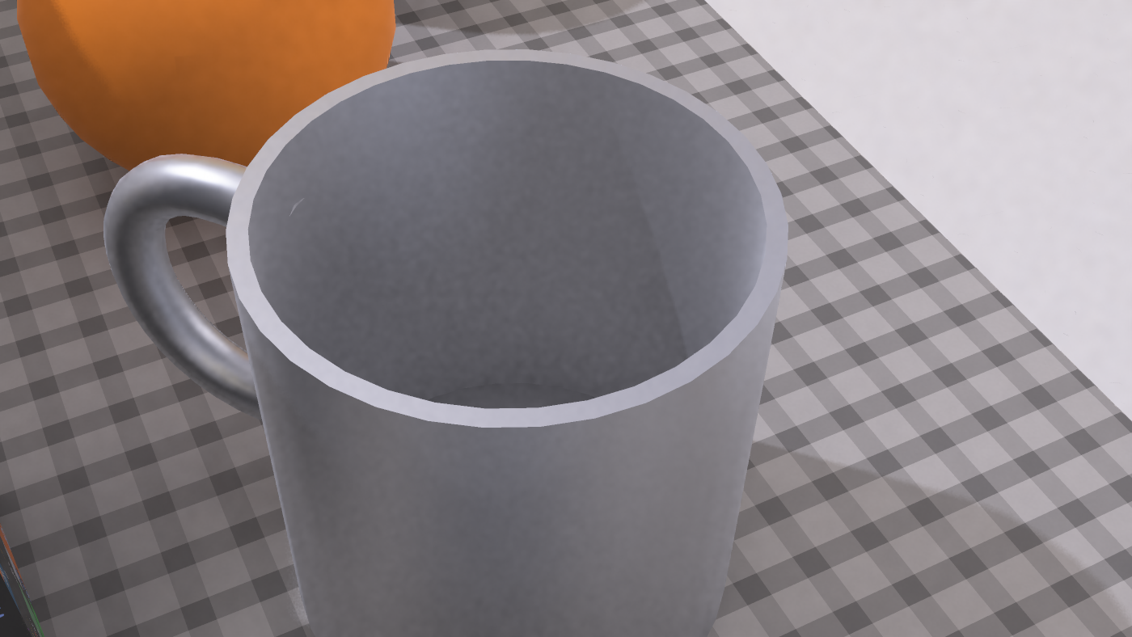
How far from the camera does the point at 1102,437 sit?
27.1 centimetres

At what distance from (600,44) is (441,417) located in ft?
0.703

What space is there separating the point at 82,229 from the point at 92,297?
23 millimetres

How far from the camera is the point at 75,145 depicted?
327 millimetres

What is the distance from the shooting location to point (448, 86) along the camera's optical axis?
0.715ft

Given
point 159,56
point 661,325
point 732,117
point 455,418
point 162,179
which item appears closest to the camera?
point 455,418

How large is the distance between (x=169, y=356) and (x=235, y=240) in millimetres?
66

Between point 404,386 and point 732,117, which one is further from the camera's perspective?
point 732,117

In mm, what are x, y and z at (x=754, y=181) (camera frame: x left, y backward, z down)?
(-27, -197, -20)

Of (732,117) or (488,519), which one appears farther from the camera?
(732,117)

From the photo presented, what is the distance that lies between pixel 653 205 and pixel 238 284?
76 mm

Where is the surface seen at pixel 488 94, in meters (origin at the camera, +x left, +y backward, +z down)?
(0.013, -0.221, -0.036)

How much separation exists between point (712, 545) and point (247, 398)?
0.292 ft

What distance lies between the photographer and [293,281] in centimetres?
21.5

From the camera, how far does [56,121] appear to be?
1.093 ft

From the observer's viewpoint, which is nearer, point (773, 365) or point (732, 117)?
point (773, 365)

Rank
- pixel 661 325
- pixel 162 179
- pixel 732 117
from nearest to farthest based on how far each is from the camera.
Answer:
pixel 162 179, pixel 661 325, pixel 732 117

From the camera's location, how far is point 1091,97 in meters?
1.430

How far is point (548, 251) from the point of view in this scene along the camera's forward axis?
0.245 meters

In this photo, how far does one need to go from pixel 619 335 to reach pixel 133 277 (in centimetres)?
8.7

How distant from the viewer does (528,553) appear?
0.184 metres

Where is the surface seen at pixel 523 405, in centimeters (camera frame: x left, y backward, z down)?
(0.8, -26.8, 1.7)

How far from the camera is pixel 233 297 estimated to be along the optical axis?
0.960 ft
